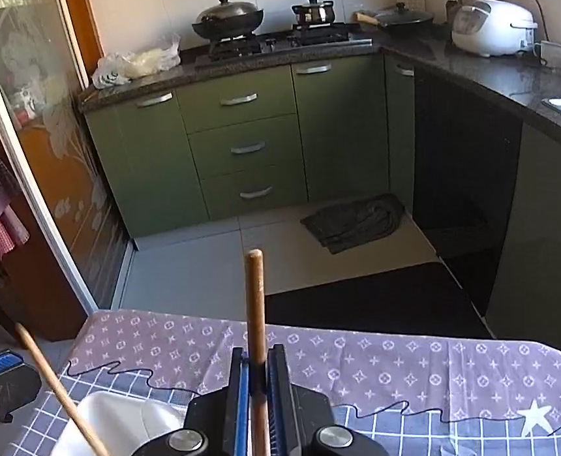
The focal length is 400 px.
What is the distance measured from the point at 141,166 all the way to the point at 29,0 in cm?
88.6

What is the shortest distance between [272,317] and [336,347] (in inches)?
41.76

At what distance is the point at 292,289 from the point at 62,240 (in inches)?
34.50

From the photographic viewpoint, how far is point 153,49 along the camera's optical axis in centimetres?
174.9

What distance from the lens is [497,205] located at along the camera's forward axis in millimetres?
1009

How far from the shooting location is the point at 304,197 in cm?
190.4

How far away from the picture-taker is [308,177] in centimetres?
184.2

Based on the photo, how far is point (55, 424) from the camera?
360mm

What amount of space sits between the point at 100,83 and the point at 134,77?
161 millimetres

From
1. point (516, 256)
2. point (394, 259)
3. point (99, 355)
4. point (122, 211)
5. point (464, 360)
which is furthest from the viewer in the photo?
point (122, 211)

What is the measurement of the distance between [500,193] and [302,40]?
3.637 ft

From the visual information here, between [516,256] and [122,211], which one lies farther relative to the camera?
[122,211]

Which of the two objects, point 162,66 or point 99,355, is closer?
point 99,355

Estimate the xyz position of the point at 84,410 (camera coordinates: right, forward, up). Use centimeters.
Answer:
(-11.8, 20.4, -10.9)

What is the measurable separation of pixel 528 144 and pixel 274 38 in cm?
131.4

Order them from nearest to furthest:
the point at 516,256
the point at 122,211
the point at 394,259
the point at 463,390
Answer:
the point at 463,390 → the point at 516,256 → the point at 394,259 → the point at 122,211

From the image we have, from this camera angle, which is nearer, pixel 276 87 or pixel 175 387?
pixel 175 387

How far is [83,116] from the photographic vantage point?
5.142ft

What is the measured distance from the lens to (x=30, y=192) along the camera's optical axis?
1.041 m

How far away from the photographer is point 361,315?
4.566 ft

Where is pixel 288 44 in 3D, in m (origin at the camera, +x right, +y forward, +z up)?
(0.043, 1.645, 0.810)

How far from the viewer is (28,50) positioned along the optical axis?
111.8 cm

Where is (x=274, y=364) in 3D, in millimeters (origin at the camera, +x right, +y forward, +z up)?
(-1, 107, -38)
